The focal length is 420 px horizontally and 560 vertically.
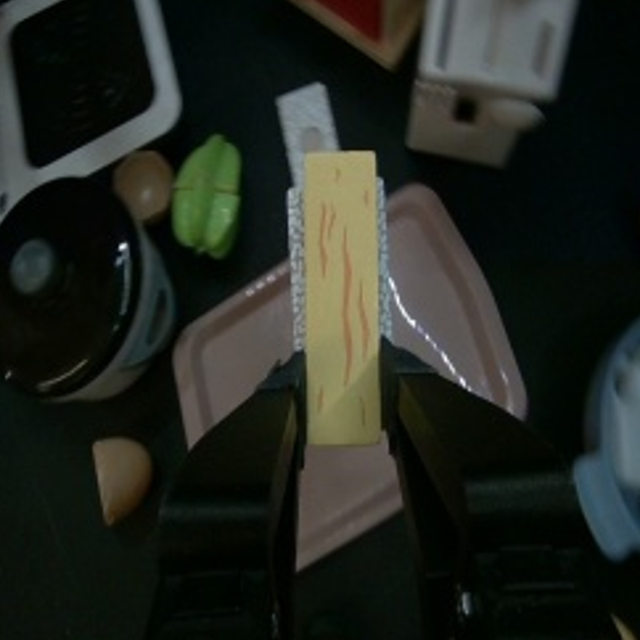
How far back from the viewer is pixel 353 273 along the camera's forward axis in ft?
0.427

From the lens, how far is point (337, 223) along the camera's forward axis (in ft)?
0.429

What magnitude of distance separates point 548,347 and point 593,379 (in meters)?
0.029

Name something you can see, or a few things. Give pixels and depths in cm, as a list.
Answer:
- egg sushi (342, 294): 13.0 cm
- pink tray (458, 284): 28.9 cm

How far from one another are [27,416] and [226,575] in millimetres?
309

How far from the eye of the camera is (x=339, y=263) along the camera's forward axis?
0.428 feet

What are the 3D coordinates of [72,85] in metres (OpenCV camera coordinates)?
(-0.195, -0.139, 0.324)

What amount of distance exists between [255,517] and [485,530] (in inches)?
1.57

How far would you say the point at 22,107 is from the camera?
1.070 ft

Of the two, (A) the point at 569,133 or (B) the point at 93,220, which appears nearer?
(B) the point at 93,220

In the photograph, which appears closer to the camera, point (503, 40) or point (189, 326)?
point (503, 40)

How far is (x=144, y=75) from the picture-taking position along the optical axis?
1.042 feet

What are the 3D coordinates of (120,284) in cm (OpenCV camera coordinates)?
(-11.9, -1.6, 24.8)

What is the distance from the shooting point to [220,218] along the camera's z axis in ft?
0.958

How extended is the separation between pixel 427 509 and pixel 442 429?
0.030 meters

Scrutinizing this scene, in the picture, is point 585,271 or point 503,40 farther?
point 585,271

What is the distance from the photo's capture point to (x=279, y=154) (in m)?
0.328

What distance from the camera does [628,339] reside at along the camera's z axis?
0.246m
